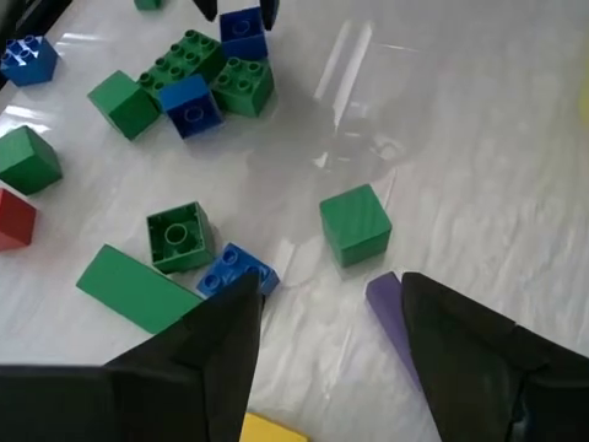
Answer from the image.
> Depth of the green plastic cube at (355, 224) from the viewer?
I'd say 20.9 cm.
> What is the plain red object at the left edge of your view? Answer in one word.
Block
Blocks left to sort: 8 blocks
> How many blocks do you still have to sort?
8 blocks
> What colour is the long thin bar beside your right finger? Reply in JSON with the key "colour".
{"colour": "purple"}
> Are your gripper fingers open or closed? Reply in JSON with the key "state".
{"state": "open"}
